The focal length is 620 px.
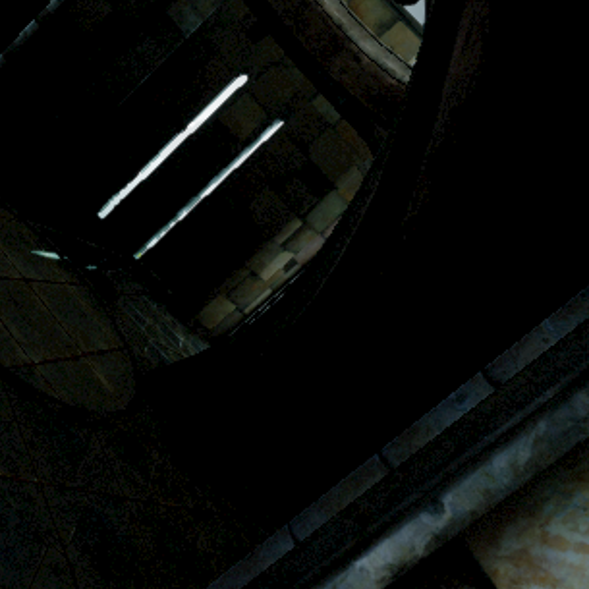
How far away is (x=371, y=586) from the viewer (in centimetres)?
170

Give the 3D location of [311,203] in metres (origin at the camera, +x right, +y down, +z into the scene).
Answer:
(0.19, -1.47, 10.07)

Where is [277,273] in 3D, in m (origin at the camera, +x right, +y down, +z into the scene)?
(-0.39, -0.38, 10.66)

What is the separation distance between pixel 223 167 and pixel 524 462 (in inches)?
352

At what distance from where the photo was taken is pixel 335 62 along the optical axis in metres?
7.23

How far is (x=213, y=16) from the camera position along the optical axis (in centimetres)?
945

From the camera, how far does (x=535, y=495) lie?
1.66m

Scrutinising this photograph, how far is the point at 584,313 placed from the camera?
1.84m

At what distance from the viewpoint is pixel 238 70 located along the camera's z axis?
978 cm

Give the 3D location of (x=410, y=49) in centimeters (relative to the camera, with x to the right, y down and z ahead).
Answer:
(168, -379, 991)

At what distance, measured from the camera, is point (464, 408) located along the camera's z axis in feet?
6.09

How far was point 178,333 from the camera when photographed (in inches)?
380

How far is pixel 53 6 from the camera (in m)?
8.60

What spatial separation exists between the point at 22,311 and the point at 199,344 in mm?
4961

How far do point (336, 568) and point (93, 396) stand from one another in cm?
422
